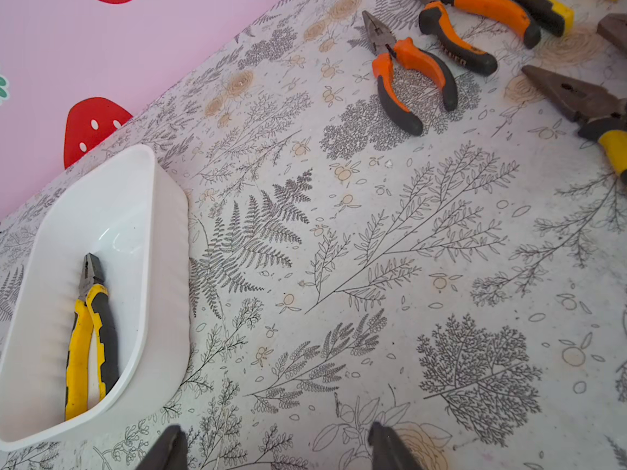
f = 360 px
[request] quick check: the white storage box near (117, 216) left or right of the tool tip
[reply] left
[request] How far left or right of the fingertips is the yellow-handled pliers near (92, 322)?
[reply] left: 180 mm
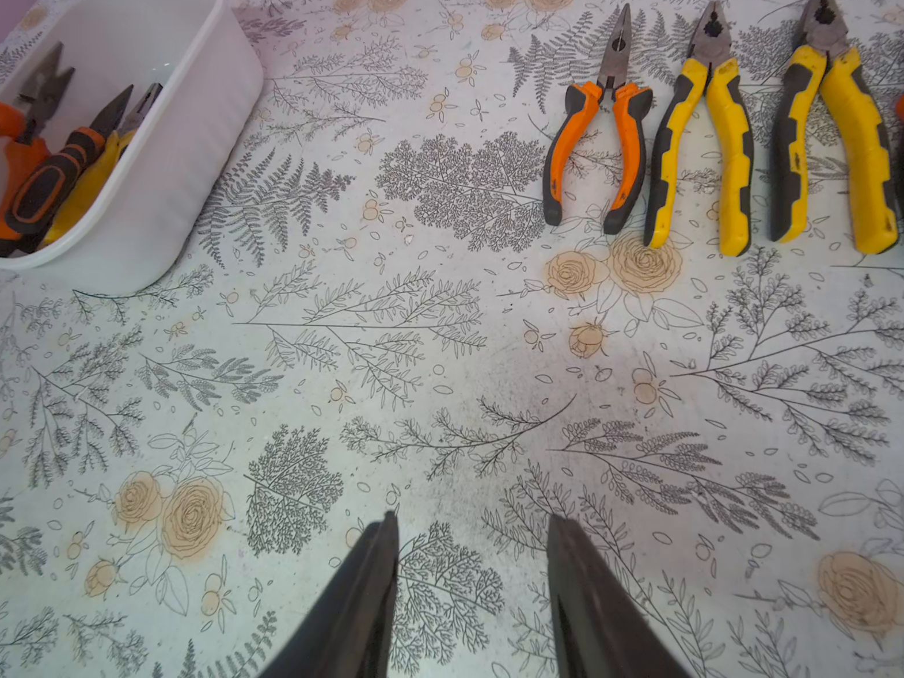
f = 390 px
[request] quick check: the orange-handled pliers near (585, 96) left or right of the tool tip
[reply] right
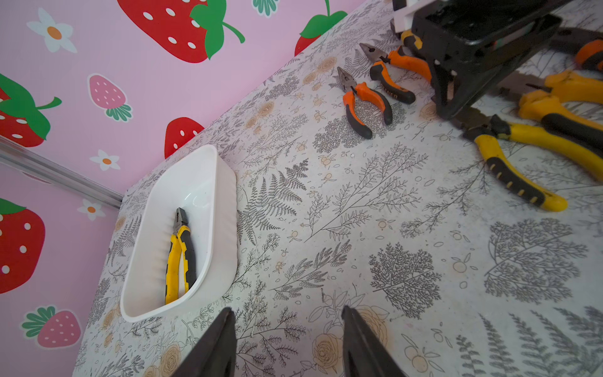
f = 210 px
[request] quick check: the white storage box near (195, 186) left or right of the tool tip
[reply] left
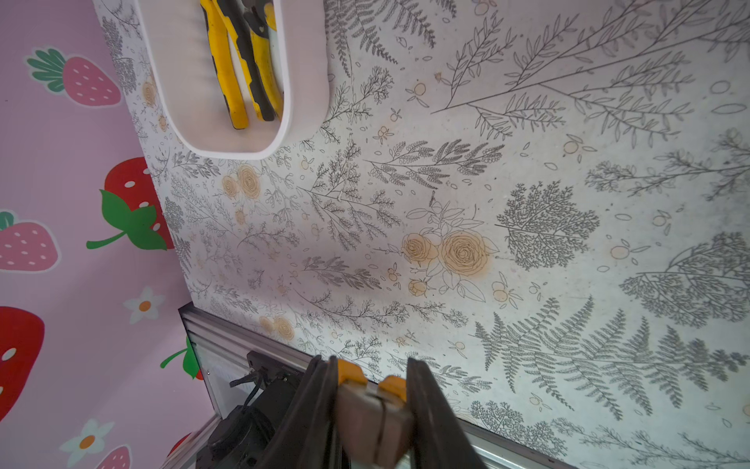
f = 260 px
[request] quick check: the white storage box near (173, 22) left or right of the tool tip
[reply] left
